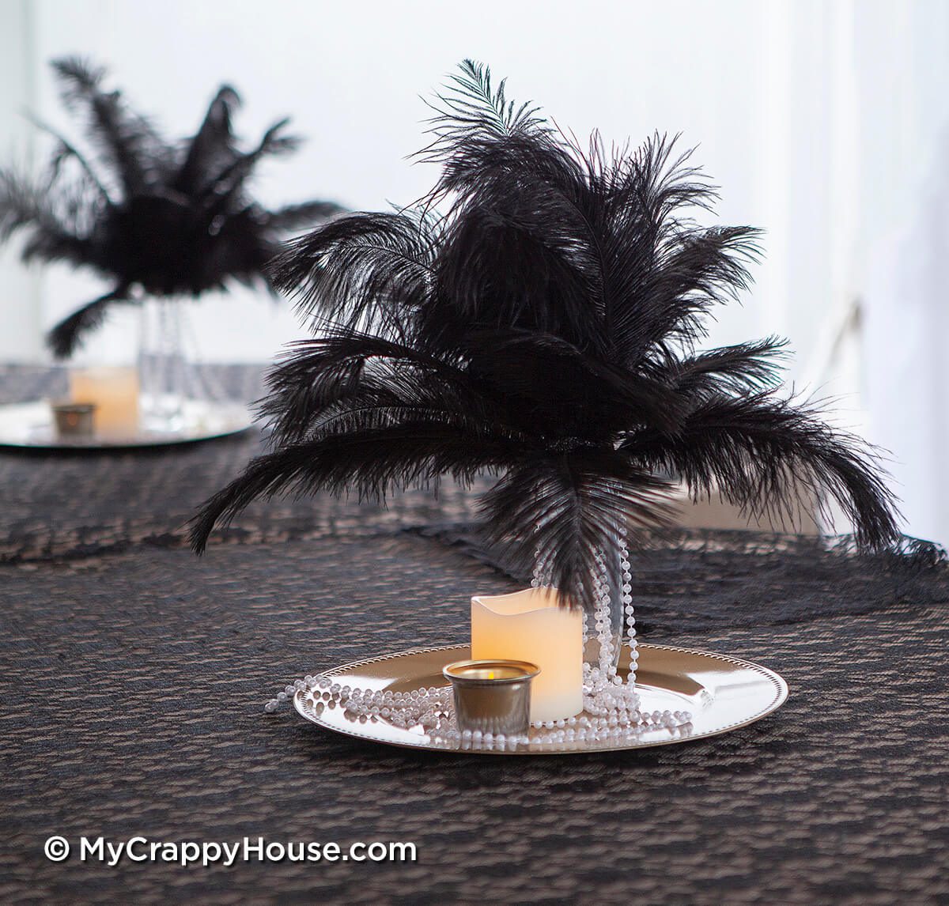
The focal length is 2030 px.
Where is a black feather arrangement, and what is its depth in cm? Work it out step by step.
Location: (542, 351)
Endpoints: (276, 285), (869, 451)
Span in pixels = √((869 - 276)² + (451 - 285)²) = 616 px
Real span ≈ 40.9 cm
Depth = focal length · real span / span in pixels = 2030 · 40.9 / 616 = 134.8 cm
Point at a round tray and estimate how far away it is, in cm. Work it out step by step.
Location: (658, 689)
Endpoints: (293, 705), (787, 693)
Span in pixels = √((787 - 293)² + (705 - 693)²) = 494 px
Real span ≈ 33.4 cm
Depth = focal length · real span / span in pixels = 2030 · 33.4 / 494 = 137.3 cm
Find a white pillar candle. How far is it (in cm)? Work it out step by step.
Location: (534, 645)
Endpoints: (494, 594), (583, 707)
Span in pixels = √((583 - 494)² + (707 - 594)²) = 144 px
Real span ≈ 9.4 cm
Depth = focal length · real span / span in pixels = 2030 · 9.4 / 144 = 132.5 cm
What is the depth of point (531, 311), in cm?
132.6
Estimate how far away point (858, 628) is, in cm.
159.6
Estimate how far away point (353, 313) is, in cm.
138.1
